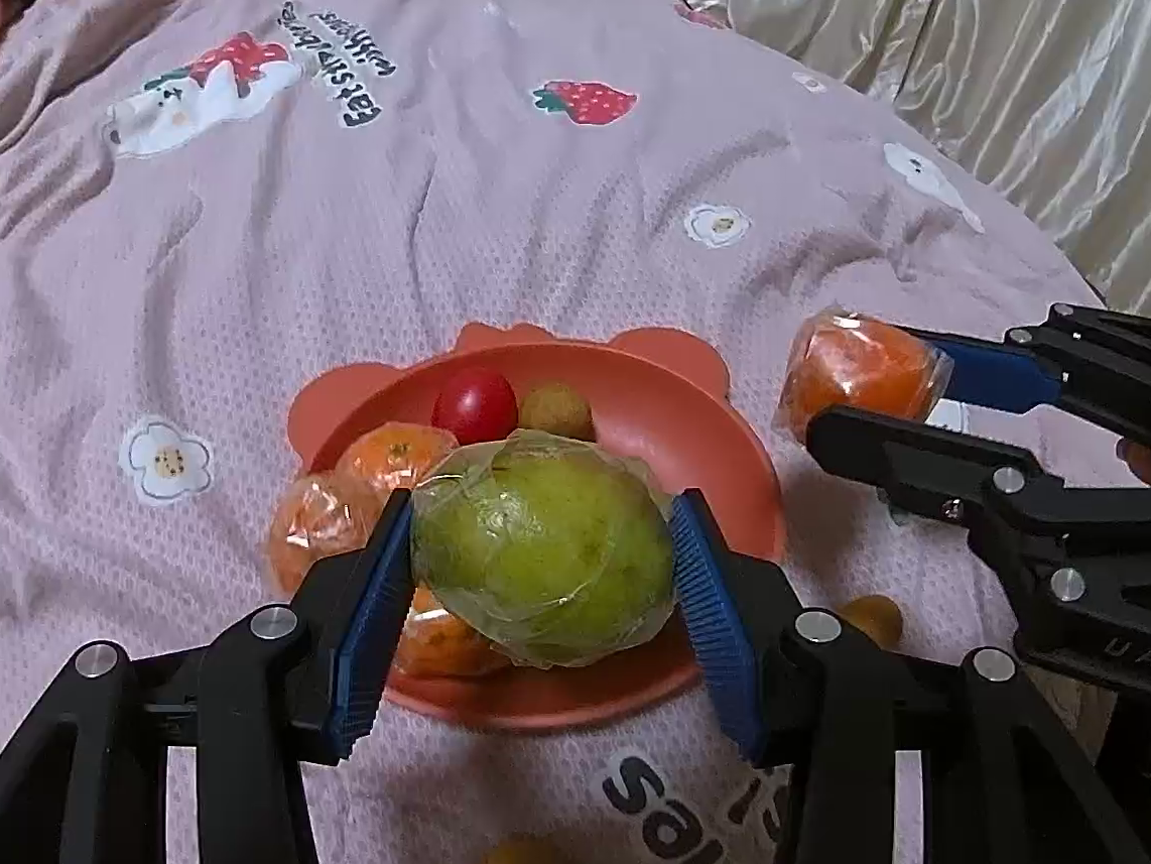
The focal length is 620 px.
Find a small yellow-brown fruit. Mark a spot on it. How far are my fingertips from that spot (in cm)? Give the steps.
Where the fingertips would meet: pixel (540, 521), depth ≈ 13.1 cm
Small yellow-brown fruit: pixel (554, 410), depth ≈ 21.1 cm
Ahead = object depth - fingertip depth = 21.1 - 13.1 = 8.0 cm
Right of the fingertips ≈ 0.5 cm
Down from the fingertips ≈ -1.7 cm
Distance = √(ahead² + right² + down²) = √(8.0² + 0.5² + (-1.7)²) = 8.2 cm
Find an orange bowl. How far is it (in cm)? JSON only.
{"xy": [663, 419], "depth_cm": 22.1}
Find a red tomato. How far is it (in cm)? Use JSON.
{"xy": [474, 401], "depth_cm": 20.7}
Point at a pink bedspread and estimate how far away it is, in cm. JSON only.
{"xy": [342, 218], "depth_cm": 27.0}
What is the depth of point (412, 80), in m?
0.366
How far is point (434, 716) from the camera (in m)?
0.141
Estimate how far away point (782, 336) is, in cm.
25.7
